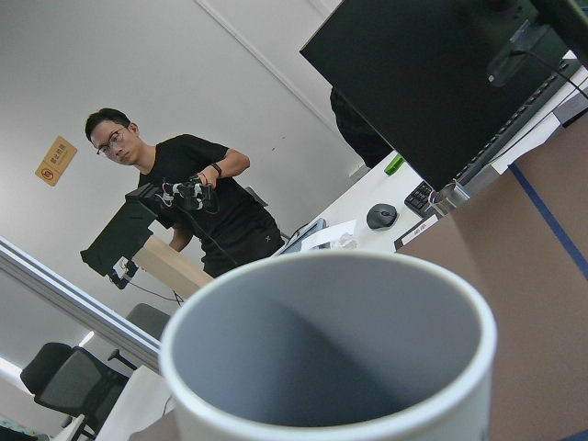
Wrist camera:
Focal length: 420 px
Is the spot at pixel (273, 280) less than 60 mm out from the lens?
No
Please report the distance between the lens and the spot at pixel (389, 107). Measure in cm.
64.2 cm
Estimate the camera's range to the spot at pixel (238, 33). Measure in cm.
241.7 cm
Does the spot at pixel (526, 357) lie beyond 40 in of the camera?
No
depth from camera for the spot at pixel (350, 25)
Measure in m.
0.596 m
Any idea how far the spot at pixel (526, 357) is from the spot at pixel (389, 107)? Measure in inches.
15.3 in
